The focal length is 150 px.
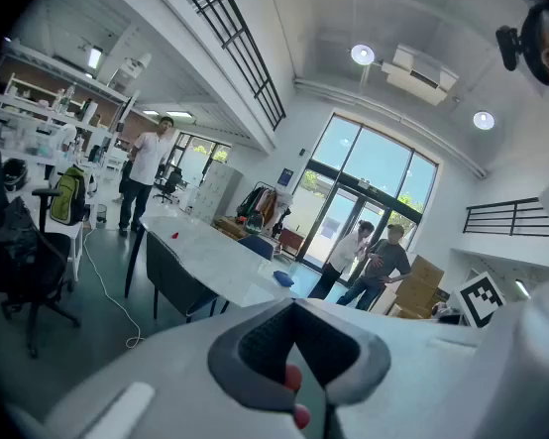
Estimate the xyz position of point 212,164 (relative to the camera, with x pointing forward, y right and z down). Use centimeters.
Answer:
(401.5, -175.3, -156.1)

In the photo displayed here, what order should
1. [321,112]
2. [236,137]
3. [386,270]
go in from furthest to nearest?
[236,137] → [321,112] → [386,270]

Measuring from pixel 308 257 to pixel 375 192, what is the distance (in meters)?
2.407

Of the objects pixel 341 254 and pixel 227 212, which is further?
pixel 227 212

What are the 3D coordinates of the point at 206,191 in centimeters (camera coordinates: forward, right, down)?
(401.7, -188.4, -77.3)

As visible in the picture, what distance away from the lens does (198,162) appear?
4.803 meters

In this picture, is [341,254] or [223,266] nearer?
[223,266]

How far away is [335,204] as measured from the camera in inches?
142.75

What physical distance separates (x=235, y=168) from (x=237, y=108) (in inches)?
80.31

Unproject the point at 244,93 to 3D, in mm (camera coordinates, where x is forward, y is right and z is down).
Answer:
(2132, -551, -2121)

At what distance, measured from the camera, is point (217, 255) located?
0.937 m

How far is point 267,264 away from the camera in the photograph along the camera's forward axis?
1156mm

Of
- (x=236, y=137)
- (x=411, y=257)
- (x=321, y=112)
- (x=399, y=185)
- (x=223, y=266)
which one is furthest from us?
(x=236, y=137)

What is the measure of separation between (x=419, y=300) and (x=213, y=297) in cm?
291.9

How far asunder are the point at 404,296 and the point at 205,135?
6.676 meters

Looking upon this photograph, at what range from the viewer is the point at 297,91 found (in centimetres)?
374.6

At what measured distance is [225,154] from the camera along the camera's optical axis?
15.099 feet

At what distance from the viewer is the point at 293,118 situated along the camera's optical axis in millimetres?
3769

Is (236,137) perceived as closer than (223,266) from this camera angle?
No

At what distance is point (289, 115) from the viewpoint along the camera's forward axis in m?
3.800

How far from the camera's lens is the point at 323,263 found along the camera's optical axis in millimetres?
3661

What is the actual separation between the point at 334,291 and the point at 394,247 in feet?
5.674

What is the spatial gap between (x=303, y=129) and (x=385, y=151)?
2320 millimetres
